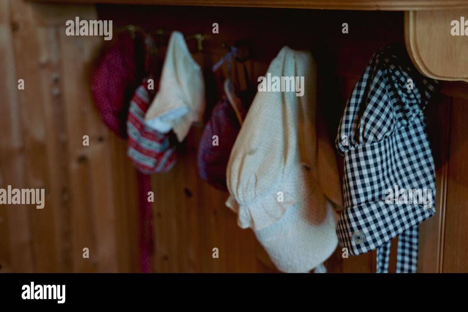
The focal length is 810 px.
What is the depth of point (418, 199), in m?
1.241
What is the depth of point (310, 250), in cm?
141.6
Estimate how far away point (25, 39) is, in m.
1.974
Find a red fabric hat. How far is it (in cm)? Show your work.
Pixel: (117, 83)
Endpoints: (109, 128), (126, 36)
Size in the image = sqrt((126 - 109)^2 + (128 - 36)^2) = 94 px
Physical size ≈ 21.5 cm
Depth = focal length * physical size / size in the image = 810 * 21.5 / 94 = 185.3 cm
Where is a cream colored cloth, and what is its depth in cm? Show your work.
Pixel: (287, 171)
Endpoints: (280, 52), (292, 271)
Size in the image = sqrt((292 - 280)^2 + (271 - 52)^2) = 219 px
Physical size ≈ 37.4 cm
Depth = focal length * physical size / size in the image = 810 * 37.4 / 219 = 138.3 cm
